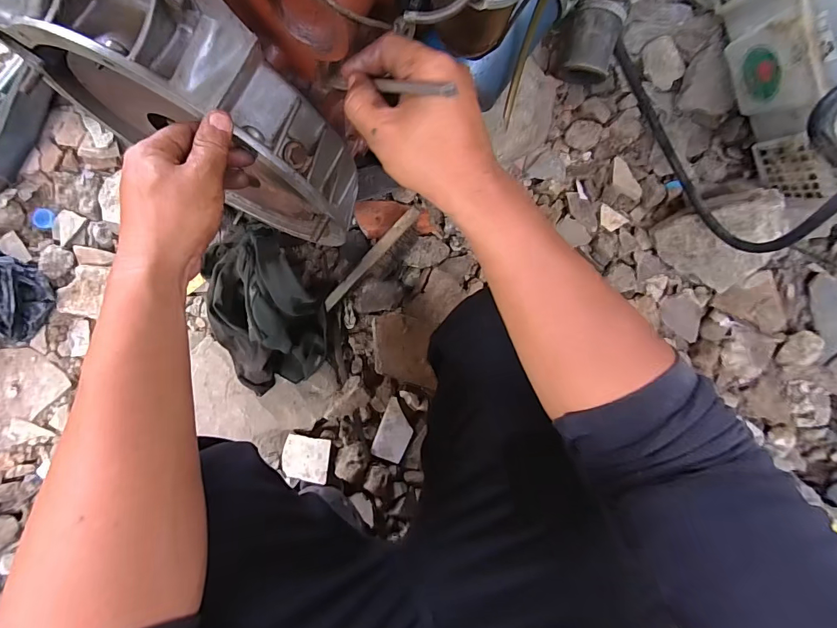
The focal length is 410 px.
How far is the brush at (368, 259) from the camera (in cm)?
66.5
